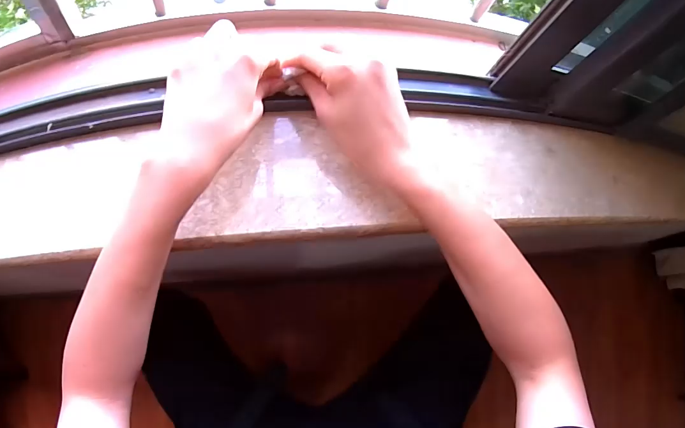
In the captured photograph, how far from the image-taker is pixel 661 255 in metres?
0.99

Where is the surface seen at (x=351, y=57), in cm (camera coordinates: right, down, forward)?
(0.9, -13.5, 31.8)

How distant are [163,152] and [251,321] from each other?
2.446ft

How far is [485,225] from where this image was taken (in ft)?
1.12

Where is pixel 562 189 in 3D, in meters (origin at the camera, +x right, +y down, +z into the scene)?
(0.271, -0.038, 0.430)

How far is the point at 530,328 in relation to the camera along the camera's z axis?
0.31 m

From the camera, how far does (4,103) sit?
35.1 cm

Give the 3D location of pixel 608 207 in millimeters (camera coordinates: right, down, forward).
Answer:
(362, -22, 444)

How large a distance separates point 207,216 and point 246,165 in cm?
6.1

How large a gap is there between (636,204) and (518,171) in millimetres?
235

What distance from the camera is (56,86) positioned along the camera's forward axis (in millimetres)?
359

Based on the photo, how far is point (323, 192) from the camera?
371 mm

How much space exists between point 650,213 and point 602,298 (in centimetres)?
69.0

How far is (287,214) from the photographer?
36.0cm

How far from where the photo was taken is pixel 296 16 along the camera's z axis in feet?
1.45

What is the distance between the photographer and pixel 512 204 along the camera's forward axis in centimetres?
40.8
